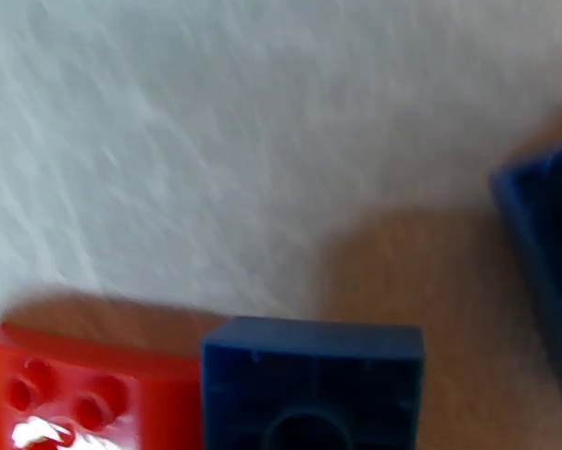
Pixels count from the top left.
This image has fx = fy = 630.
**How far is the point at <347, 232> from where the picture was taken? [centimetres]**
It's about 12.2 centimetres away.

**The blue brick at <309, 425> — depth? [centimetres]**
About 8.7 centimetres.

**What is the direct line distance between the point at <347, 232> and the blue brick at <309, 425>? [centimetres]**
I'd say 4.6 centimetres.

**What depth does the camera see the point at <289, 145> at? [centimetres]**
The camera is 12.4 centimetres from the point at <289, 145>.

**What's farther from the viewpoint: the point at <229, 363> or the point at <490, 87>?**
The point at <490, 87> is further.

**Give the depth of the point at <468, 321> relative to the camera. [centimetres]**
It's roughly 11.8 centimetres from the lens.

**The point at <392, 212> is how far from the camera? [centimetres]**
Roughly 12.1 centimetres from the viewpoint.

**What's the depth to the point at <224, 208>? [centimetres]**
I'd say 12.7 centimetres.

